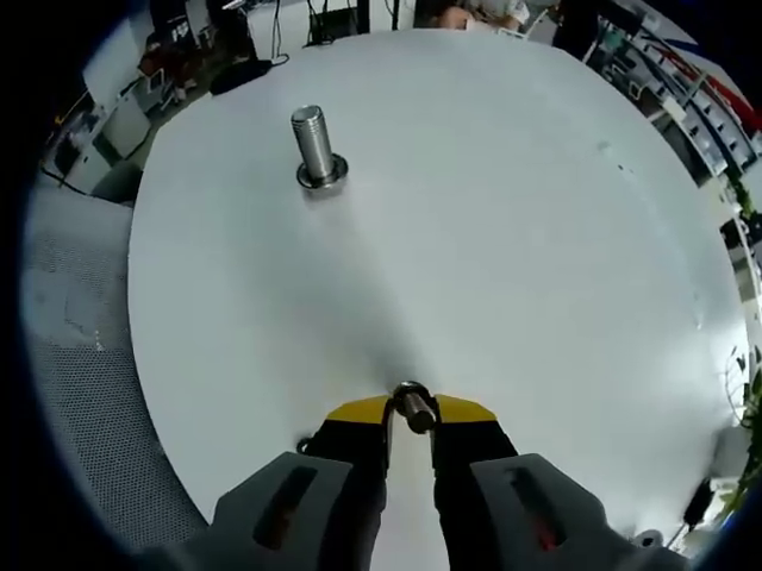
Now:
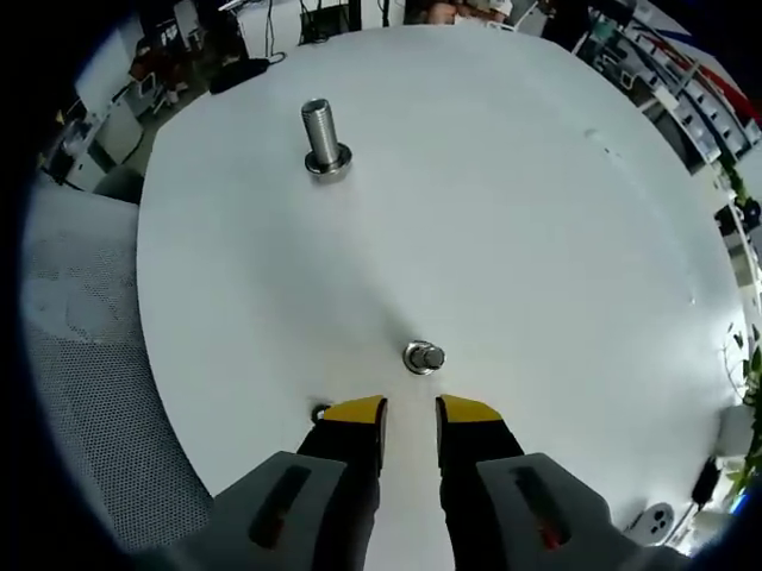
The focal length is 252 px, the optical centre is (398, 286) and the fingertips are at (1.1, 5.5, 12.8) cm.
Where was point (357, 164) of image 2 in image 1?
[353, 176]
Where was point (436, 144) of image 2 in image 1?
[439, 155]
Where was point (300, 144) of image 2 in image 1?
[293, 154]
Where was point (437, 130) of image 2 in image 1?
[441, 139]
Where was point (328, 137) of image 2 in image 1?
[321, 148]
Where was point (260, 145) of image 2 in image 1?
[254, 153]
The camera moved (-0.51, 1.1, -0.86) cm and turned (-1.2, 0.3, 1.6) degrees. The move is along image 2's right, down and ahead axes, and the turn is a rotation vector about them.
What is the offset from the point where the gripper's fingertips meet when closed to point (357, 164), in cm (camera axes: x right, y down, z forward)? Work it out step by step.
In image 1: (353, 176)
Lens distortion: small
Without the rotation = (353, 176) rotated by (1.2, -0.3, -1.6) degrees = (348, 171)
Parallax in x = 348 − 357 = -9 px, too small to triangulate
Depth by eye ≈ 19.0 cm
Right of the camera ≈ -3.4 cm
Down from the camera ≈ -10.1 cm
Offset = (right, down, depth) − fingertips = (-3.4, -10.1, 19.0) − (1.1, 5.5, 12.8) = (-4.5, -15.6, 6.2) cm
Between the fingers? no
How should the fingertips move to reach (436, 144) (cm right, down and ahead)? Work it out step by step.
In image 1: (439, 155)
Lens distortion: too large to triangulate
Depth by eye ≈ 20.1 cm
Right of the camera ≈ 3.4 cm
Down from the camera ≈ -12.9 cm
Offset = (right, down, depth) − fingertips = (3.4, -12.9, 20.1) − (1.1, 5.5, 12.8) = (2.3, -18.4, 7.3) cm
Between the fingers? no
